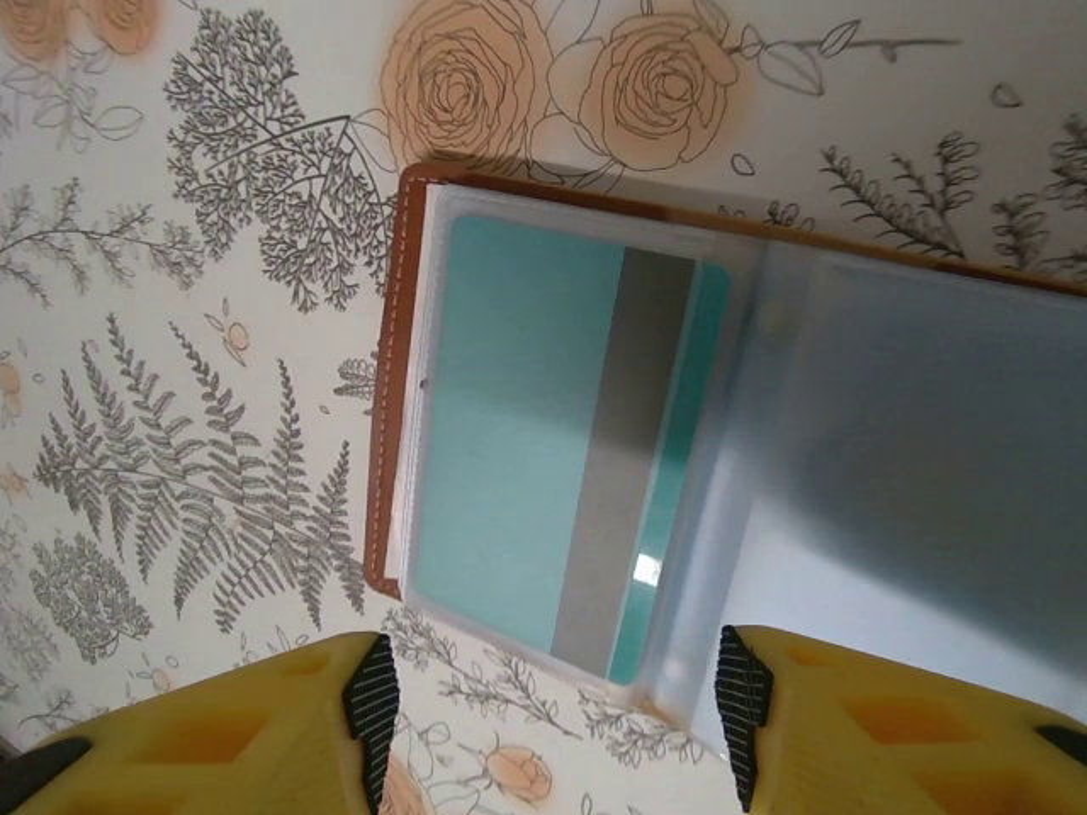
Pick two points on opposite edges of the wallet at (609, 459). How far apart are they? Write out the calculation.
Physical size: about 12.5 cm
Opposite edges: (374, 417), (1020, 534)
Apparent size = sqrt((1020 - 374)^2 + (534 - 417)^2) = 657 px
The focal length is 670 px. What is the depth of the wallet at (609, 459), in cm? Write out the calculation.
Depth = focal length * physical size / apparent size = 670 * 12.5 / 657 = 12.7 cm
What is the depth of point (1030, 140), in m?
0.095
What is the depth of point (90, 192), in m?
0.192
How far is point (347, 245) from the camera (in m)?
0.154
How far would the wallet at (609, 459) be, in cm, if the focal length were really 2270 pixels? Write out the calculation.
Depth = focal length * physical size / apparent size = 2270 * 12.5 / 657 = 43.2 cm
